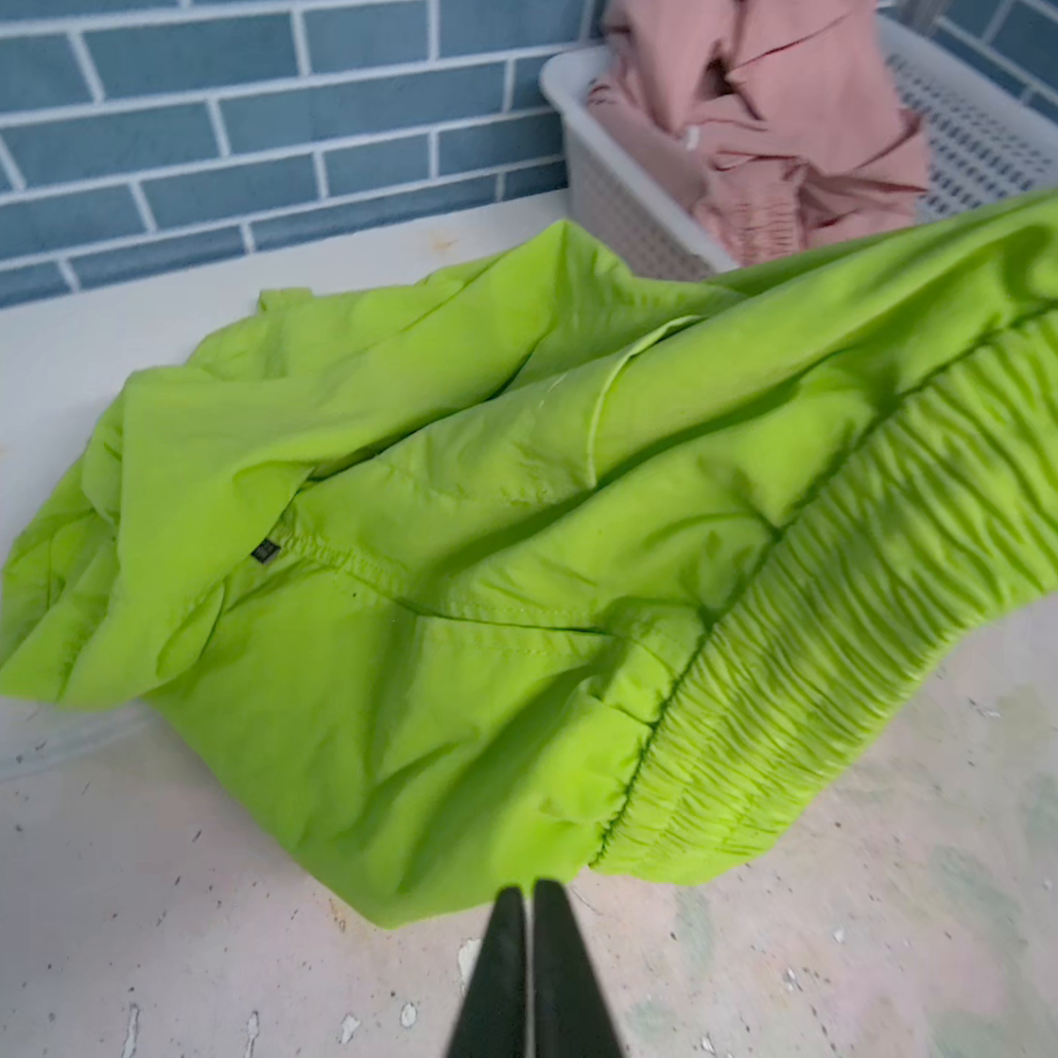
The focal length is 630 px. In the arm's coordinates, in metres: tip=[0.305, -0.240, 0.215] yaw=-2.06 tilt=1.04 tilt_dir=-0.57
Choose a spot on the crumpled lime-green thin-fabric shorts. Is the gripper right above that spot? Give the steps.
Crumpled lime-green thin-fabric shorts: at (428, 531)
Going straight down, the gripper lands at: (451, 958)
Error right in the picture ≈ -0.021 m
Error up in the picture ≈ 0.116 m
Picture right, in the arm's axes = (cos(yaw), sin(yaw)) = (cos(-2.06), sin(-2.06)) = (-0.470, -0.883)
Picture up, in the arm's axes = (-sin(yaw), cos(yaw)) = (0.883, -0.470)
Move = error right × picture right + error up × picture up = -0.021 × (-0.470, -0.883) + 0.116 × (0.883, -0.470) = (0.112, -0.036) m
Goal = tip + move = (0.305, -0.240) + (0.112, -0.036) = (0.417, -0.276) m
Length of the move = √(0.112² + (-0.036)²) = 0.118 m
Lined up (within 0.02 m)? 0.118 ≥ 0.02, so no
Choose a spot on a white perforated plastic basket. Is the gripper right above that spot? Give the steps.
White perforated plastic basket: at (624, 189)
Going straight down, the gripper lands at: (451, 958)
Error right in the picture ≈ 0.085 m
Error up in the picture ≈ 0.396 m
Picture right, in the arm's axes = (cos(yaw), sin(yaw)) = (cos(-2.06), sin(-2.06)) = (-0.470, -0.883)
Picture up, in the arm's axes = (-sin(yaw), cos(yaw)) = (0.883, -0.470)
Move = error right × picture right + error up × picture up = 0.085 × (-0.470, -0.883) + 0.396 × (0.883, -0.470) = (0.310, -0.261) m
Goal = tip + move = (0.305, -0.240) + (0.310, -0.261) = (0.615, -0.501) m
Length of the move = √(0.310² + (-0.261)²) = 0.405 m
Lined up (within 0.02 m)? 0.405 ≥ 0.02, so no
